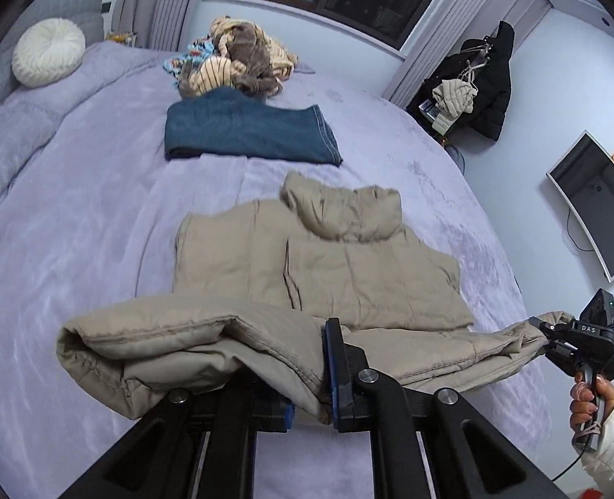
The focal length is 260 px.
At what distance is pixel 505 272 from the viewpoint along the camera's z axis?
2.146 ft

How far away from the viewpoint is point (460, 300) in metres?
0.460

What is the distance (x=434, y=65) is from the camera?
1333mm

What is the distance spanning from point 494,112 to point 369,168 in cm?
141.6

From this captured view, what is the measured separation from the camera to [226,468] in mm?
40

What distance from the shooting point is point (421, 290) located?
0.414 m

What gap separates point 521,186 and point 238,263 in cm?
175.9

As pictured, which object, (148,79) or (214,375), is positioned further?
(148,79)

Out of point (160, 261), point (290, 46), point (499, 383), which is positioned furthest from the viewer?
point (290, 46)

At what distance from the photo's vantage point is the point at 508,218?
1289 millimetres

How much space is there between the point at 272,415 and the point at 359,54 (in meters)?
1.993

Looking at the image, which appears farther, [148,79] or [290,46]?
[290,46]

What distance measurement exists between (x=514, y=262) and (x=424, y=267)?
4.176 ft

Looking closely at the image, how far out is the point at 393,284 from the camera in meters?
0.398

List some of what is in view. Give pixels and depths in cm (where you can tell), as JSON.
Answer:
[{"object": "bed", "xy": [83, 226]}, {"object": "beige quilted hooded vest", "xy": [352, 267], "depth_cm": 41.0}, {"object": "wall screen", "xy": [597, 201]}, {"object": "dark coat", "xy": [481, 81], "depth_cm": 118.3}, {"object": "round white cushion", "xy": [48, 52]}]

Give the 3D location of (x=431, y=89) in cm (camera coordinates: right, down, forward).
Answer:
(86.6, -114.6, 141.0)

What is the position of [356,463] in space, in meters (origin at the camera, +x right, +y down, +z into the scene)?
(0.064, 0.278, 0.245)

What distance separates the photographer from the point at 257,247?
376mm
